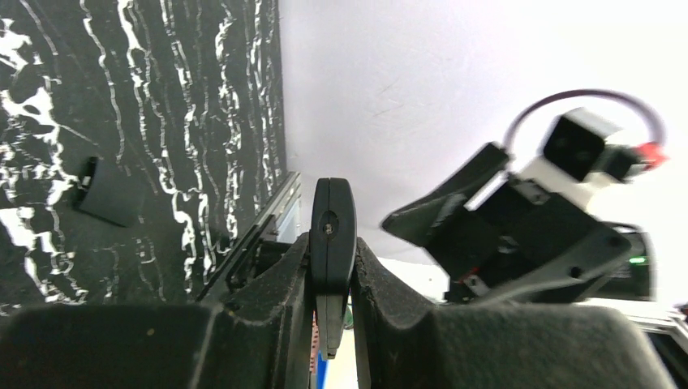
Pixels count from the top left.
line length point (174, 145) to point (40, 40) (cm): 14.4
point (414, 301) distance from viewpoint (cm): 7.9
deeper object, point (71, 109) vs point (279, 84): point (279, 84)
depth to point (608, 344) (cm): 3.1
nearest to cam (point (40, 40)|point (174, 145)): point (40, 40)
